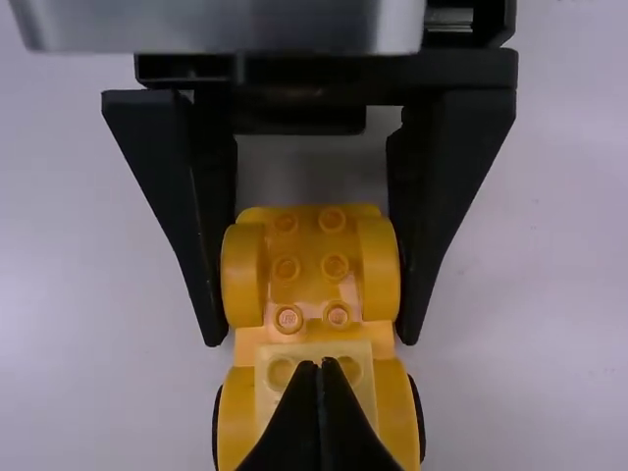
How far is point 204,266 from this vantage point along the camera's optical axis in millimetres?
110

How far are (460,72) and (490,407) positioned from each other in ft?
0.353

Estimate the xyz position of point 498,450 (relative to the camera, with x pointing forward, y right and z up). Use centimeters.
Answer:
(12.6, 6.1, -7.0)

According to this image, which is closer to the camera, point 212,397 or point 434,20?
point 434,20

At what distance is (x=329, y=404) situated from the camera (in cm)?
6.9

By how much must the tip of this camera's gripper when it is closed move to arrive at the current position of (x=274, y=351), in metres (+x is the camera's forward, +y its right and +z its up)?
(0.009, -0.012, 0.005)

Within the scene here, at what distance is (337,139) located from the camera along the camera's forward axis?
0.159m

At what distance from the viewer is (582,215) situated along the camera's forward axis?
5.80 inches

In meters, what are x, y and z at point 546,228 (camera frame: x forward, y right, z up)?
(0.146, 0.088, 0.005)

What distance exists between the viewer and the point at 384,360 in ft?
0.353

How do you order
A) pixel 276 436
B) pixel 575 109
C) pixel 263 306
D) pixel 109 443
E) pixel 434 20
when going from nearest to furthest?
pixel 276 436
pixel 434 20
pixel 263 306
pixel 109 443
pixel 575 109

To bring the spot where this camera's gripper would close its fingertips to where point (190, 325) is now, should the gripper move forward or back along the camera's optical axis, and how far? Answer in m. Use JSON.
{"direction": "forward", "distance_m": 0.045}

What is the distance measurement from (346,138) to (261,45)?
4.35 inches

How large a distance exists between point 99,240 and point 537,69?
19.6cm

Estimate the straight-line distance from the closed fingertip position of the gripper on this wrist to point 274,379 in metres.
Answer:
0.014

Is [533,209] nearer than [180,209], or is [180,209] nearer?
[180,209]

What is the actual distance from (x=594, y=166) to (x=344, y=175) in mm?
100

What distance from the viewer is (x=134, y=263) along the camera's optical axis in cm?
14.7

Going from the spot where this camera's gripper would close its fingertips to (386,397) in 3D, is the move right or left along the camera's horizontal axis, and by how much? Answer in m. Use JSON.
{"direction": "right", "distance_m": 0.018}

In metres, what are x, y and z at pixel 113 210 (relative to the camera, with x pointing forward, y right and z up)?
(0.153, -0.081, 0.012)

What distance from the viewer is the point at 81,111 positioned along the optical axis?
16.7 cm

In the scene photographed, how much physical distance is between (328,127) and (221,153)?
46 mm

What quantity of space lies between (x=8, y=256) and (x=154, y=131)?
106mm

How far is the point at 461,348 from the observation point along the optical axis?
0.443 feet

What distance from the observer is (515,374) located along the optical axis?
13.2 centimetres

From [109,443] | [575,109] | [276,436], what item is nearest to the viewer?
[276,436]

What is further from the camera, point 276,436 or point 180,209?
point 180,209
